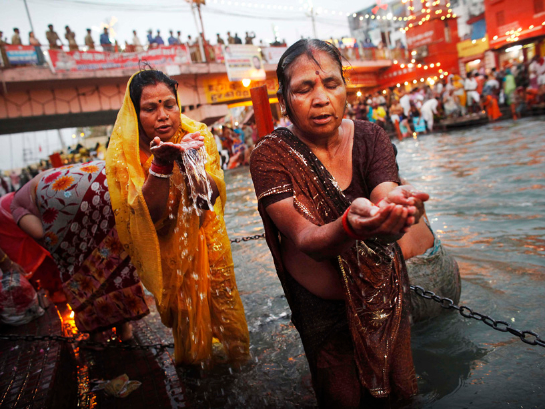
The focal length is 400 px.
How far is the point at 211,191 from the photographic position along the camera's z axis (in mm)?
2634

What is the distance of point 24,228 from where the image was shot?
3.44 metres

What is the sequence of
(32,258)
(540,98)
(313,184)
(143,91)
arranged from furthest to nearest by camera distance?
1. (540,98)
2. (32,258)
3. (143,91)
4. (313,184)

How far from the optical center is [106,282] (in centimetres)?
323

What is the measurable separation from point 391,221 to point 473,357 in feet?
6.13

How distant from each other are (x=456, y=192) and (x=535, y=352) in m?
4.41

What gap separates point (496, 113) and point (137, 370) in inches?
690

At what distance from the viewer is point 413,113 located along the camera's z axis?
20.0m

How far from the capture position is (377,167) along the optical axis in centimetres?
178

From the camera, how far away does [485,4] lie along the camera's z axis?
1067 inches

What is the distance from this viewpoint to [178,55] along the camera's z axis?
20694 mm

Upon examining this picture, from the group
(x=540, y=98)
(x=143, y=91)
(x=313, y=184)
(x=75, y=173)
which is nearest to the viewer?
(x=313, y=184)

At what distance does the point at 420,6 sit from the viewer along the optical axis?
3680 cm

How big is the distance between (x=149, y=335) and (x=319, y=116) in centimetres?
276

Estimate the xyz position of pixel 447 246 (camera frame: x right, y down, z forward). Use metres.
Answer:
(1.95, 0.47, 4.46)

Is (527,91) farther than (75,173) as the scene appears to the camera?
Yes

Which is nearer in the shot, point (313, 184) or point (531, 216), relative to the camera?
point (313, 184)

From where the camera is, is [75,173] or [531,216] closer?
[75,173]

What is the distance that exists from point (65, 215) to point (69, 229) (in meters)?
0.11

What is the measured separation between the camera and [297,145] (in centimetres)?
179

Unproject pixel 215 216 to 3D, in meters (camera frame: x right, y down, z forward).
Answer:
(-0.41, 0.09, 2.88)

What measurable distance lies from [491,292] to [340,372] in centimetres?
203

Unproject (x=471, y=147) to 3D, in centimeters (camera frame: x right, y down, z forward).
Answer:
(536, -153, 1078)
